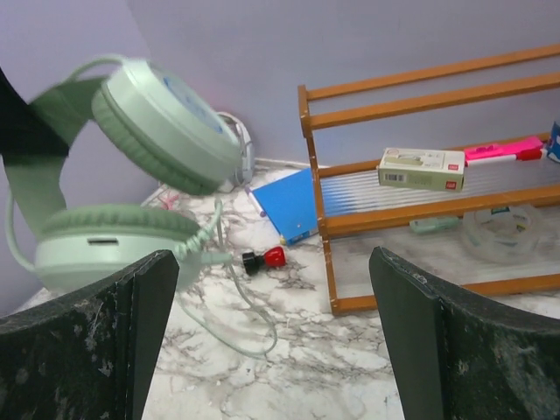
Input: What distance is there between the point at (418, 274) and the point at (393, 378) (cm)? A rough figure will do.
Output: 42 centimetres
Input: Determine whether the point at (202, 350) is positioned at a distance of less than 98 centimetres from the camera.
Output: Yes.
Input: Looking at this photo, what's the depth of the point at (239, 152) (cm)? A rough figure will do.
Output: The depth is 24 centimetres.
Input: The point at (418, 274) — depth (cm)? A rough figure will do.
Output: Approximately 11 centimetres.
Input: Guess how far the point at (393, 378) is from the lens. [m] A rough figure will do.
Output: 0.46 metres, roughly.
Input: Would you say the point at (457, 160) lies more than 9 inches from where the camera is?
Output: Yes.
